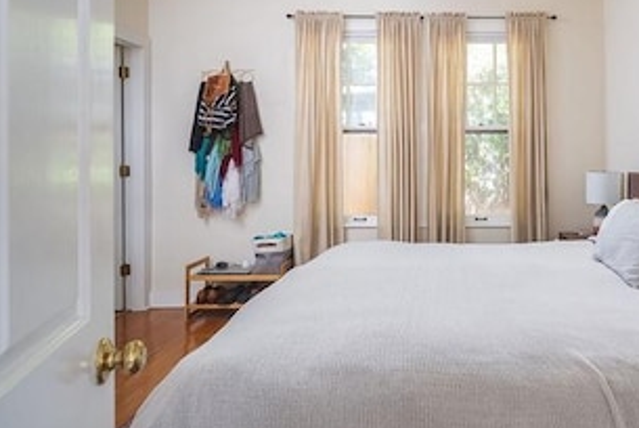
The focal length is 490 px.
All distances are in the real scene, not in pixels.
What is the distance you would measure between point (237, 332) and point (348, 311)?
0.36 meters

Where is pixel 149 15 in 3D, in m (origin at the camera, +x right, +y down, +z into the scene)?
(-1.24, -1.58, 4.16)

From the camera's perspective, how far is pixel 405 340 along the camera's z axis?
4.89 ft

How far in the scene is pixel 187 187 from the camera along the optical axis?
14.1ft

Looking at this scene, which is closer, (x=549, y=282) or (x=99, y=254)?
(x=99, y=254)

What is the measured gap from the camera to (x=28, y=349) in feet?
2.21

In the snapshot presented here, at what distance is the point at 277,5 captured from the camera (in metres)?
3.90

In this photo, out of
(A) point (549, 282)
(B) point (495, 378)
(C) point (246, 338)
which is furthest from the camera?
(A) point (549, 282)

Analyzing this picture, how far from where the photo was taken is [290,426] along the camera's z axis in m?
1.41

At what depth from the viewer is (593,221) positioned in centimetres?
328

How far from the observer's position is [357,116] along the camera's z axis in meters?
3.89

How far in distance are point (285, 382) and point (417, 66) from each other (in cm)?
282

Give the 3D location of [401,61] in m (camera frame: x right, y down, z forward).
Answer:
(0.65, -1.17, 3.61)

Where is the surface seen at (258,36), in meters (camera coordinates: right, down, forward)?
(-0.42, -1.41, 3.98)

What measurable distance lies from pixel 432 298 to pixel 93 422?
4.13ft

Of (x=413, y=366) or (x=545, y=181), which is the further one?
(x=545, y=181)

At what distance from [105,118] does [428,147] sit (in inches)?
120

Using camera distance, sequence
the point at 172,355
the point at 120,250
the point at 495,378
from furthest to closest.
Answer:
1. the point at 120,250
2. the point at 172,355
3. the point at 495,378

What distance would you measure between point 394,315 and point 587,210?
8.54 feet

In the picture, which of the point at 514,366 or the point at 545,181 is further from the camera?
the point at 545,181

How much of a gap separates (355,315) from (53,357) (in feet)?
3.65

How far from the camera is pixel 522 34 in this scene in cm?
338

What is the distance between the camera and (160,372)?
3193 mm
